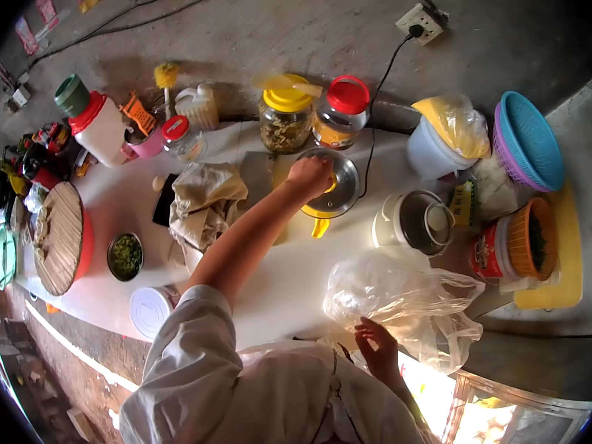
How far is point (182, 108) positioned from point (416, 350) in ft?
2.993

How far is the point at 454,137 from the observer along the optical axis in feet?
1.565

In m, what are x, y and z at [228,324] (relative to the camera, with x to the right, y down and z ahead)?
(-0.081, 0.121, 0.240)

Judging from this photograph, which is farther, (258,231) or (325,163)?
(325,163)

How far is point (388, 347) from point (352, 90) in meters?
0.584

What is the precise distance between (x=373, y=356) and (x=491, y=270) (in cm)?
55.3

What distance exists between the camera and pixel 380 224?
1.874ft

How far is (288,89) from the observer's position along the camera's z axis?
1.585ft

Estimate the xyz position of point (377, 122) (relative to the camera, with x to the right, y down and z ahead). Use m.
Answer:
(0.274, -0.339, 0.680)

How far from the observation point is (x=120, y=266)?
1.712 ft

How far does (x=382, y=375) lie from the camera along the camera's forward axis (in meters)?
0.324

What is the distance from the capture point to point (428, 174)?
0.657 m

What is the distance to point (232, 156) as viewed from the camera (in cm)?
67.7

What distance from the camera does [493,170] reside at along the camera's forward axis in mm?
526

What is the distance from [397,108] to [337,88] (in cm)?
29.0

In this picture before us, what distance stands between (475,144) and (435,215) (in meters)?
0.284

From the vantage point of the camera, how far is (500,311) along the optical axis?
659 millimetres

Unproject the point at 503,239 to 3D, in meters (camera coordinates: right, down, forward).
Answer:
(0.630, 0.059, 0.474)

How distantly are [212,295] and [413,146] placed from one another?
723 millimetres

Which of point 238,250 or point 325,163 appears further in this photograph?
point 325,163
